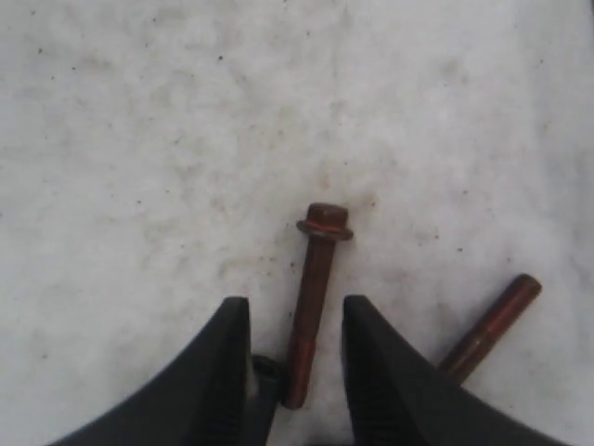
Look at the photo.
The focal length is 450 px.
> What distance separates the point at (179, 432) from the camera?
61 millimeters
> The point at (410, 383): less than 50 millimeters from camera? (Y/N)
N
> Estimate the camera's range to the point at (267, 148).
165 millimeters
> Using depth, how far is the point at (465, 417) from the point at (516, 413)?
136 millimeters
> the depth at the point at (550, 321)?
175 millimeters
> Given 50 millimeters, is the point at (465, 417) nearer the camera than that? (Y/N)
N
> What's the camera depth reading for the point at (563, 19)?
165 millimeters
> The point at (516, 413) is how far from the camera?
177 millimeters
